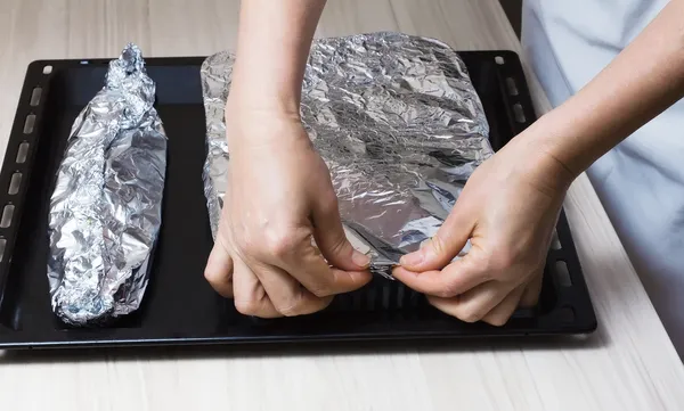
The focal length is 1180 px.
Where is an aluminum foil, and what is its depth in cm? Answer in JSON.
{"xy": [375, 134], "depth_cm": 85.4}
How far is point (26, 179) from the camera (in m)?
0.814
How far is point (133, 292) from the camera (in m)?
0.732
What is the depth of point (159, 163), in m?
0.828
